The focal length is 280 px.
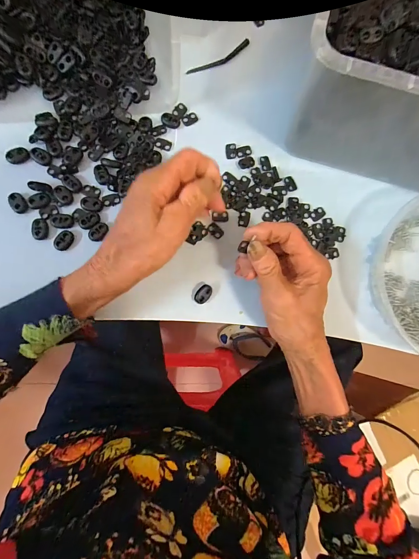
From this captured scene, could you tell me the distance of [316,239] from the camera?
12.66 inches

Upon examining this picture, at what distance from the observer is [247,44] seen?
0.341m

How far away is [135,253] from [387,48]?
0.287 metres

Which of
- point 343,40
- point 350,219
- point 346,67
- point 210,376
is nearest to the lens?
point 346,67

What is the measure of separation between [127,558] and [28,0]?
0.484 metres

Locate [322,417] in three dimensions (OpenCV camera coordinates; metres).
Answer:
(0.108, 0.132, 0.271)

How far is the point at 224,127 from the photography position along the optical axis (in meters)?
0.330

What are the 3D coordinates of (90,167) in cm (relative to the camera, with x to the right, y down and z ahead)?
(-12.7, -11.9, 30.3)

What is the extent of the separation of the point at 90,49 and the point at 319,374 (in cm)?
40.1

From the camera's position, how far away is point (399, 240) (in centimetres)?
32.5

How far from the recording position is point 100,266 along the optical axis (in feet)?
0.698

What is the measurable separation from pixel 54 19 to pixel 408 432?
2.708ft

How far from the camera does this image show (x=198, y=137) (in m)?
0.326

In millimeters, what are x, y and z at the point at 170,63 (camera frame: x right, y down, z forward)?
(-44, -247, 324)

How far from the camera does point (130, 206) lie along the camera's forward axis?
0.208m

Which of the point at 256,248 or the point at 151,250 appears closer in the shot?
the point at 151,250

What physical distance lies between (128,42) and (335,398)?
42.7cm

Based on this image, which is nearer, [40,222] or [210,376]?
[40,222]

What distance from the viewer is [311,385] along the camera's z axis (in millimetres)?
273

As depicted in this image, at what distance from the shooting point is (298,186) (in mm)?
328

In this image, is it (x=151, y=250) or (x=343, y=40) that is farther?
(x=343, y=40)

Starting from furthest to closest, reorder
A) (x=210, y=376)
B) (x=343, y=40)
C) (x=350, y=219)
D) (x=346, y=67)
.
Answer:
(x=210, y=376) → (x=350, y=219) → (x=343, y=40) → (x=346, y=67)

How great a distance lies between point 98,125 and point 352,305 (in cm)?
34.1
